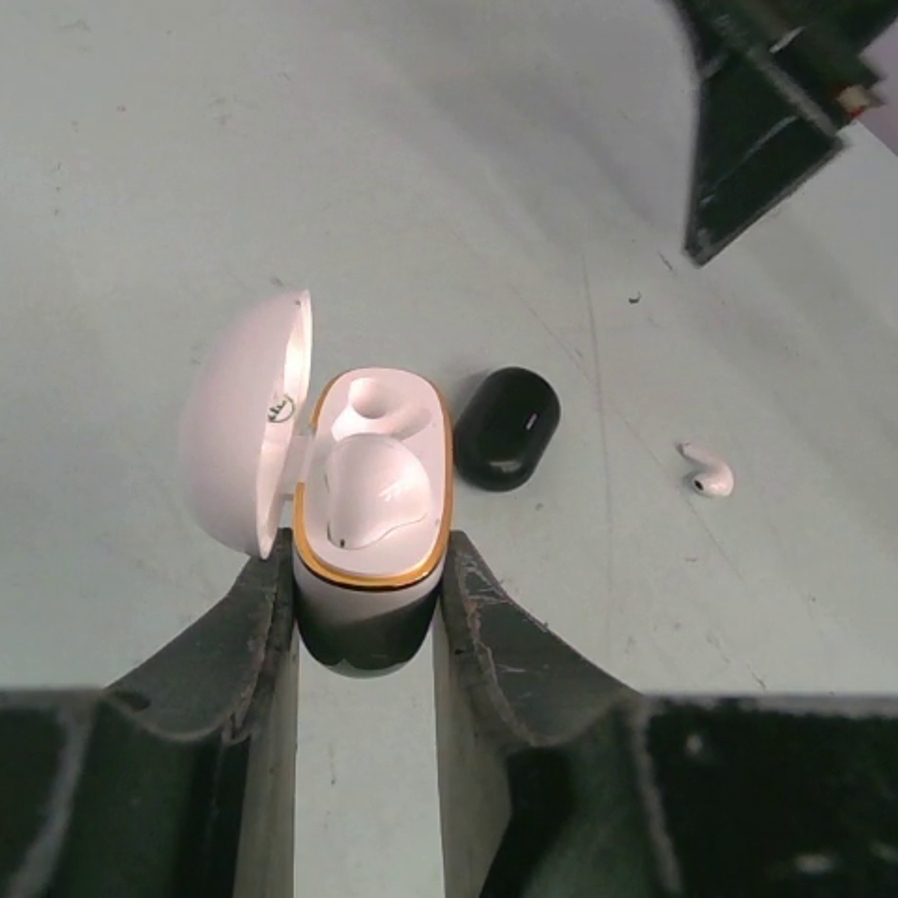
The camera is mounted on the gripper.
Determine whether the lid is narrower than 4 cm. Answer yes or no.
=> yes
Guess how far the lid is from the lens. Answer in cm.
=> 10.8 cm
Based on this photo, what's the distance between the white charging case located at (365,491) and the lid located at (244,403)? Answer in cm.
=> 2.0 cm
